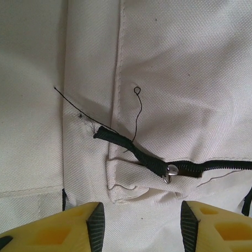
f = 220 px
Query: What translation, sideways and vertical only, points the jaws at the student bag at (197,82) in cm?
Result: right: 3.7 centimeters, then up: 4.0 centimeters
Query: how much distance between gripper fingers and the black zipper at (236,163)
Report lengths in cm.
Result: 9.8 centimeters
